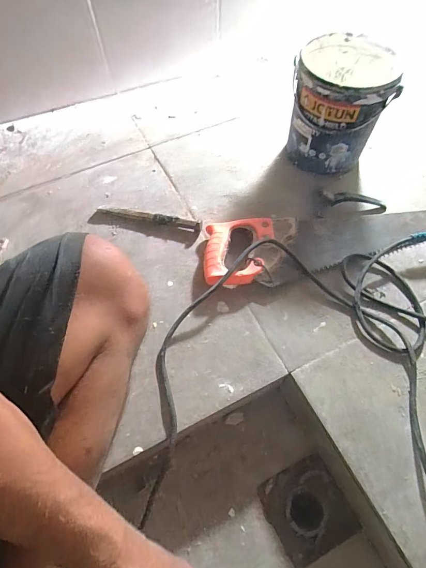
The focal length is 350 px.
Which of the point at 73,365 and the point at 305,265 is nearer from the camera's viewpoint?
the point at 73,365

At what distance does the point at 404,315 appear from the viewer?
1.686 feet

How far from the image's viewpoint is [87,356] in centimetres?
34.1

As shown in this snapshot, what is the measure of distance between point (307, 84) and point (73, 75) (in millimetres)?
736

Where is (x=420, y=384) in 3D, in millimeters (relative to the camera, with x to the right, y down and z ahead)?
(274, 133, 465)

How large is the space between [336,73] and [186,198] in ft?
1.168

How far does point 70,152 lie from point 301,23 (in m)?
0.636

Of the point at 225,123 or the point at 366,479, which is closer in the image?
the point at 366,479

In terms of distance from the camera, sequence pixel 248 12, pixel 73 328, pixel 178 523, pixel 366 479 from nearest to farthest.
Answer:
1. pixel 73 328
2. pixel 366 479
3. pixel 178 523
4. pixel 248 12

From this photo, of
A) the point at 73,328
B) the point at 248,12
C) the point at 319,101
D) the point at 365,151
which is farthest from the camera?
the point at 248,12

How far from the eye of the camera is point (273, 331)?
503 millimetres

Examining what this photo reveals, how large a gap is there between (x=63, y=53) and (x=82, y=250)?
2.703ft

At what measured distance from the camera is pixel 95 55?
2.881 ft

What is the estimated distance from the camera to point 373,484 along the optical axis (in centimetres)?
41.0

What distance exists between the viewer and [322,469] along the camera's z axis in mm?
506

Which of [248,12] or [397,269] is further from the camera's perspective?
[248,12]

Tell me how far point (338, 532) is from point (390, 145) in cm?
66.5

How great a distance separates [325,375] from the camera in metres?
0.475

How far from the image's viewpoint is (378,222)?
59.7cm

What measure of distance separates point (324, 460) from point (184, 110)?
718 mm

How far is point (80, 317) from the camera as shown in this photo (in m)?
0.334

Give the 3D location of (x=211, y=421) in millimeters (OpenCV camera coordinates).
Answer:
(-2, 208, 532)

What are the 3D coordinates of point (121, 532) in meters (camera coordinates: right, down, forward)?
(-0.071, 0.192, 0.272)
